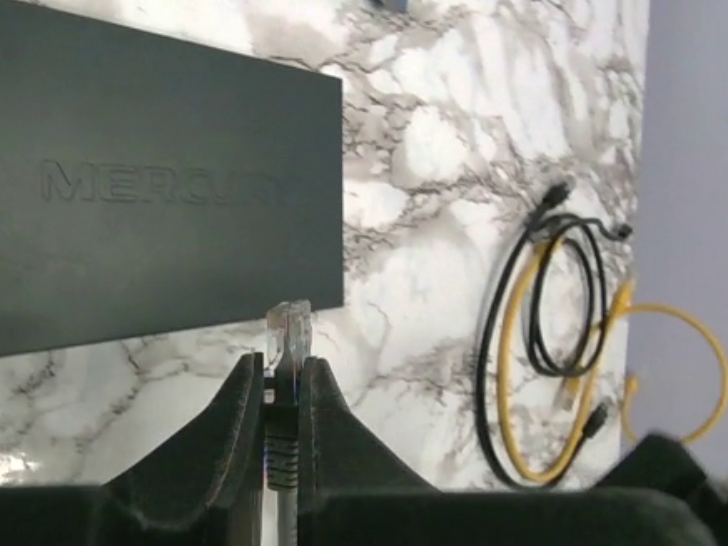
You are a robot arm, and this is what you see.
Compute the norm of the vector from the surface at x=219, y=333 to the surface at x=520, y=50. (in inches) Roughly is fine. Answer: 13
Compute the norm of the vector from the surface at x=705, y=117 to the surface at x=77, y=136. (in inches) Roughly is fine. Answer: 27
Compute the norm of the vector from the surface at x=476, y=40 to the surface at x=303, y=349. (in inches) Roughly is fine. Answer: 13
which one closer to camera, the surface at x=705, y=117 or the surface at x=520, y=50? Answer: surface at x=520, y=50
